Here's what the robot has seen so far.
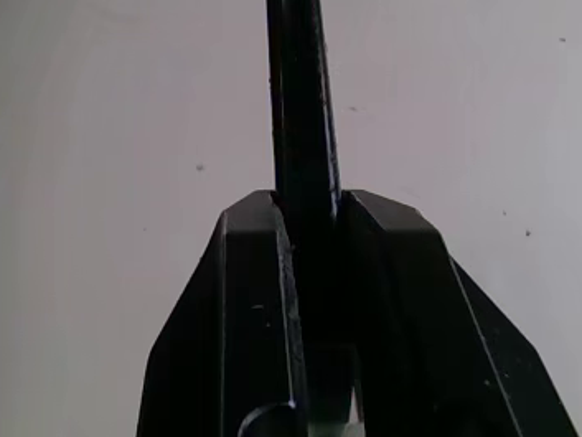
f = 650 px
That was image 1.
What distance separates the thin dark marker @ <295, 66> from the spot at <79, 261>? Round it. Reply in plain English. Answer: The thin dark marker @ <295, 66> and the spot at <79, 261> sit about 10 centimetres from each other.
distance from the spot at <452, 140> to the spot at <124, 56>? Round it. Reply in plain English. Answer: A string stretched from the spot at <452, 140> to the spot at <124, 56> would measure 11 centimetres.
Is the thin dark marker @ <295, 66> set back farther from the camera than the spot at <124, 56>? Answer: no
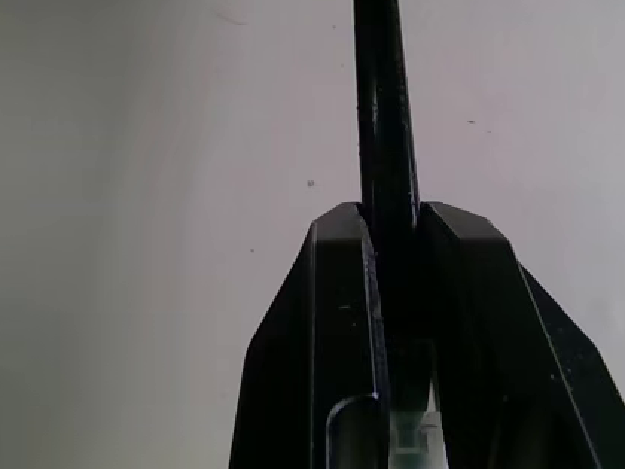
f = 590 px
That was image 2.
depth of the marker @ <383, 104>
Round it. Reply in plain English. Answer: In this image, the depth of the marker @ <383, 104> is roughly 10 centimetres.
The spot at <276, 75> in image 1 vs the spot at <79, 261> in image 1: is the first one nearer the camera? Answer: yes
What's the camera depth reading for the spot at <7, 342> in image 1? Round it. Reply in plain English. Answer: The spot at <7, 342> in image 1 has a depth from the camera of 16 centimetres.
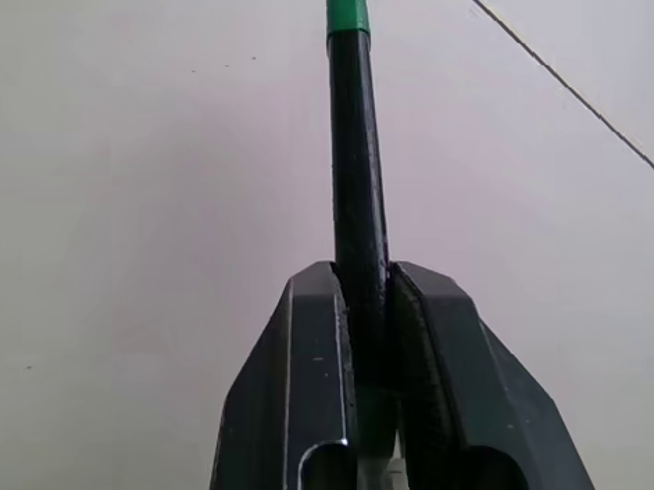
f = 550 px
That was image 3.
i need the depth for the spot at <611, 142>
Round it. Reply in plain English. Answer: The distance from the camera to the spot at <611, 142> is 20 centimetres.
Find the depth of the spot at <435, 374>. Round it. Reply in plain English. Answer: The spot at <435, 374> sits 7 centimetres from the camera.
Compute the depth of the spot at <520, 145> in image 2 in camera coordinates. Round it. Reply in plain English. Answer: The spot at <520, 145> in image 2 has a depth from the camera of 18 centimetres.
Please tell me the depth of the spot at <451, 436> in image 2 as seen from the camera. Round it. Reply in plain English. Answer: Measured from the camera, the spot at <451, 436> in image 2 is 7 centimetres away.
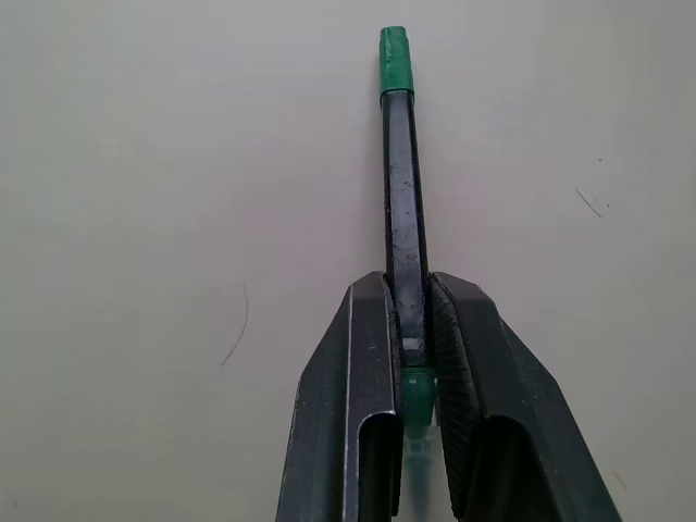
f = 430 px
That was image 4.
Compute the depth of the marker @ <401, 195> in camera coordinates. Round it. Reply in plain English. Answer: The distance between the lens and the marker @ <401, 195> is 10 centimetres.
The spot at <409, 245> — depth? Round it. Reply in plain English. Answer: From where the picture was taken, the spot at <409, 245> is about 10 centimetres away.
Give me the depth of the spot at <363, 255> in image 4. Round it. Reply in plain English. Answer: The distance between the camera and the spot at <363, 255> in image 4 comes out to 12 centimetres.
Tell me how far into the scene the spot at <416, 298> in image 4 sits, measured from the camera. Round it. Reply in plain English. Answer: The spot at <416, 298> in image 4 lies at roughly 9 centimetres from the camera.
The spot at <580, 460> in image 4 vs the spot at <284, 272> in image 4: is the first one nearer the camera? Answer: yes
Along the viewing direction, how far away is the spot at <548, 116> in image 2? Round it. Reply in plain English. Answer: From where the picture was taken, the spot at <548, 116> in image 2 is about 19 centimetres away.
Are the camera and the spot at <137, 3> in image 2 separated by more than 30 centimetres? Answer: no
